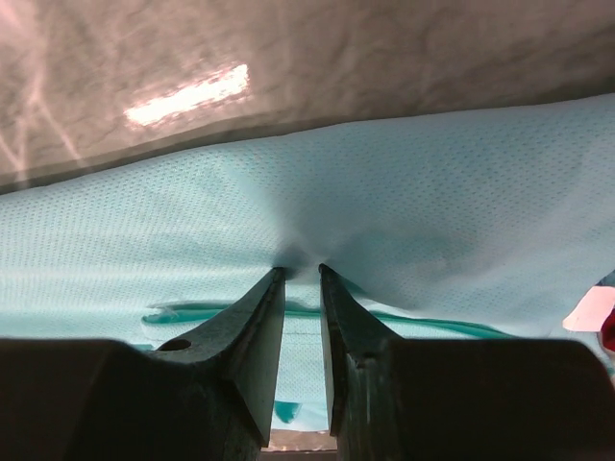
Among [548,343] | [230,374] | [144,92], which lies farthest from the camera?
[144,92]

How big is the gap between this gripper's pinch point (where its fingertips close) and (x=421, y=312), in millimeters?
54

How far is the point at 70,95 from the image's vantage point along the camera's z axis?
0.315ft

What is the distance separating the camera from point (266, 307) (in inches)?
4.42

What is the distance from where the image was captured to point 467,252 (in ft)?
0.425

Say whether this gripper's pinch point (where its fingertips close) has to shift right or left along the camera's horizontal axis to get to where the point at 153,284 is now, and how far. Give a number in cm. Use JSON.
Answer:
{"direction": "left", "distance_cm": 6.4}

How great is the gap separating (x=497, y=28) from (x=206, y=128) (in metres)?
0.073

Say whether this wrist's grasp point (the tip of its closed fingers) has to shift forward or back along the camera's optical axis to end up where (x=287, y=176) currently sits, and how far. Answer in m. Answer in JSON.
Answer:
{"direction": "back", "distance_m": 0.036}

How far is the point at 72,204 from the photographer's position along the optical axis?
0.411 feet

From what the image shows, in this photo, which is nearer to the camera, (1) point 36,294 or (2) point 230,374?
(2) point 230,374

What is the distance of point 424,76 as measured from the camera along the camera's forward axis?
8.8 centimetres

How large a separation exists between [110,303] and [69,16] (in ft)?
0.430

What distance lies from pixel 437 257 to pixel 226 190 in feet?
0.250

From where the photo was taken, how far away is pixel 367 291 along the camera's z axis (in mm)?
152

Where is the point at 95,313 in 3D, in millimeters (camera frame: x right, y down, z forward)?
(-107, 42, 183)

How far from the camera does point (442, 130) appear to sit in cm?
9.8

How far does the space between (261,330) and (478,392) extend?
84 millimetres

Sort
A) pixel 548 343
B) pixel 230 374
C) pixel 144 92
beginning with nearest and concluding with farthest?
pixel 548 343
pixel 230 374
pixel 144 92

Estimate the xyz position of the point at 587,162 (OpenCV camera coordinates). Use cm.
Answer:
(7.3, -1.8, 10.0)

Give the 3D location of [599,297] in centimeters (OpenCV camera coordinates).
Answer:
(11.1, 2.7, 14.6)

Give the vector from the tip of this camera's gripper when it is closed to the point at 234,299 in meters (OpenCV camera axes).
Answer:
(-0.030, 0.013, 0.018)

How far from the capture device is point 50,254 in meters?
0.147

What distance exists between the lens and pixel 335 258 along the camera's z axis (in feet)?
0.459

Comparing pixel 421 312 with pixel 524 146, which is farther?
pixel 421 312

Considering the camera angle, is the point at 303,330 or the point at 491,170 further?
the point at 303,330

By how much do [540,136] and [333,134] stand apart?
0.054 meters
